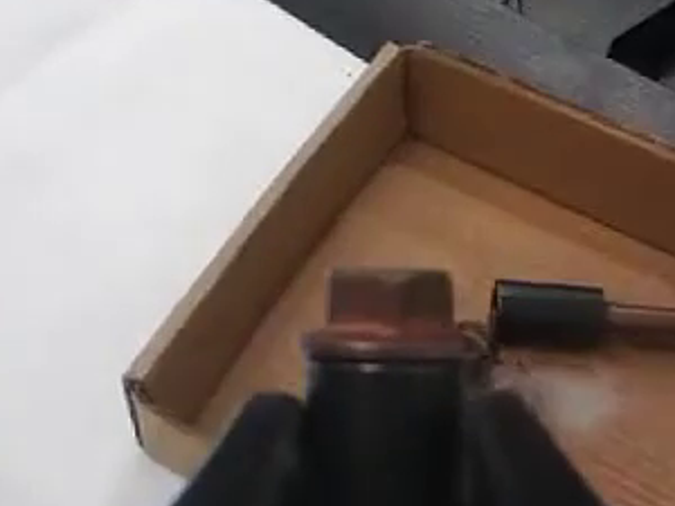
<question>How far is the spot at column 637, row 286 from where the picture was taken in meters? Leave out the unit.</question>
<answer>0.370</answer>
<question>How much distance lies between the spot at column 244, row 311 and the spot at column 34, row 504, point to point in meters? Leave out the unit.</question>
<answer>0.079</answer>
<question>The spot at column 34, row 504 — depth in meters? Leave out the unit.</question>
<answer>0.320</answer>
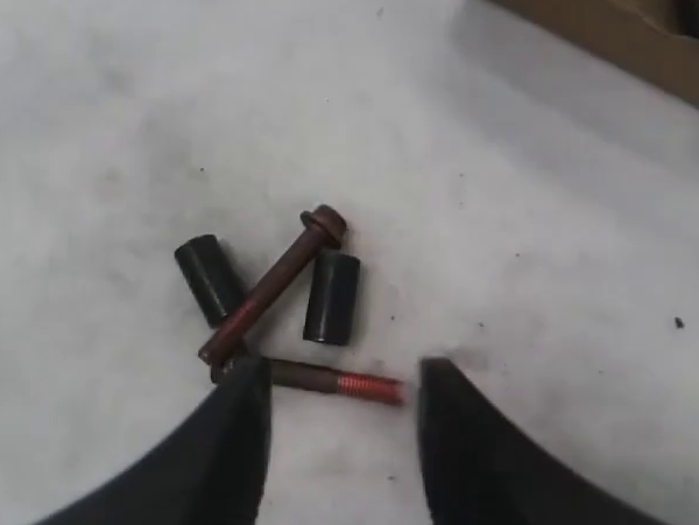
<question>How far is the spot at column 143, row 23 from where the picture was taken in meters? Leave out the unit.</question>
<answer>0.269</answer>
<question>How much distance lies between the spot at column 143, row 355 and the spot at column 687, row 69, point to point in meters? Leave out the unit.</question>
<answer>0.239</answer>
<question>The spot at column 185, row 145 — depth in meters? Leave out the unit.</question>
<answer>0.252</answer>
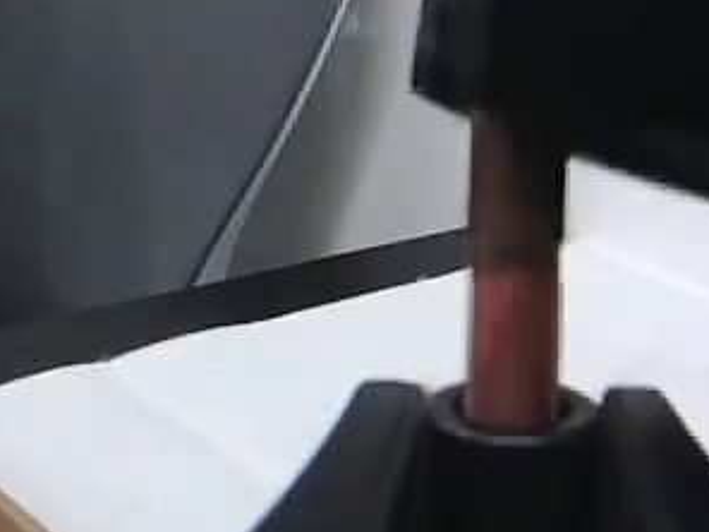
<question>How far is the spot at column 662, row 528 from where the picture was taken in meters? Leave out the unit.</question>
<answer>0.088</answer>
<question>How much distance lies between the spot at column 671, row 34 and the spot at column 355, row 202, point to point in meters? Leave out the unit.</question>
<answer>0.947</answer>
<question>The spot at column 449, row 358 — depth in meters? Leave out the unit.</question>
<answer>0.655</answer>
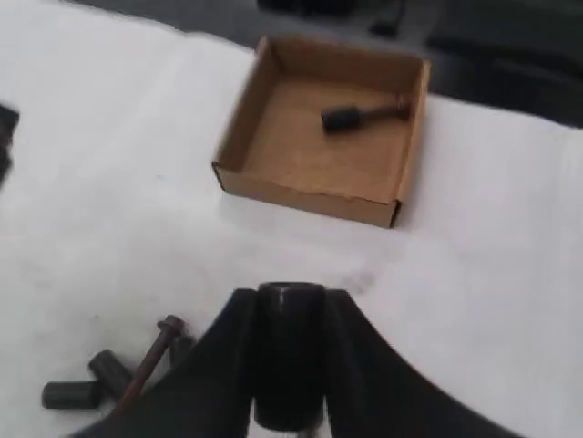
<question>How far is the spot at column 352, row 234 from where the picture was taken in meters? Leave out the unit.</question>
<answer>0.358</answer>
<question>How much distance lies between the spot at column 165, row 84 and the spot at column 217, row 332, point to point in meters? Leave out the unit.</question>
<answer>0.418</answer>
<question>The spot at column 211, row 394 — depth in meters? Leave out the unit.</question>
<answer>0.071</answer>
